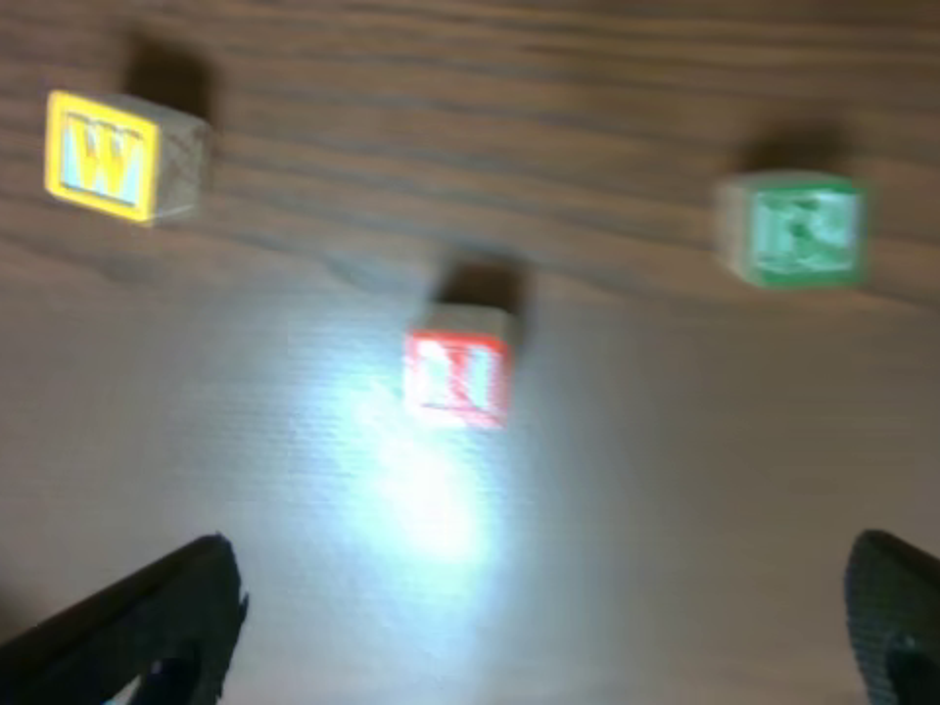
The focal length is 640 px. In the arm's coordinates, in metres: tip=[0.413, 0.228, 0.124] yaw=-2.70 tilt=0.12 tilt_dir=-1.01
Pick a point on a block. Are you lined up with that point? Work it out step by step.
Block: at (128, 145)
Going straight down, the gripper lands at: (540, 330)
Gap right in the image ≈ -0.117 m
Gap up in the image ≈ 0.062 m
Image right, in the arm's axes = (cos(yaw), sin(yaw)) = (cos(-2.70), sin(-2.70)) = (-0.904, -0.427)
Image up, in the arm's axes = (-sin(yaw), cos(yaw)) = (0.427, -0.904)
Move = gap right × image right + gap up × image up = -0.117 × (-0.904, -0.427) + 0.062 × (0.427, -0.904) = (0.132, -0.006) m
New position = tip + move = (0.413, 0.228) + (0.132, -0.006) = (0.545, 0.222) m
Distance to move = √(0.132² + (-0.006)²) = 0.132 m
Lined up (within 0.02 m)? 0.132 ≥ 0.02, so no
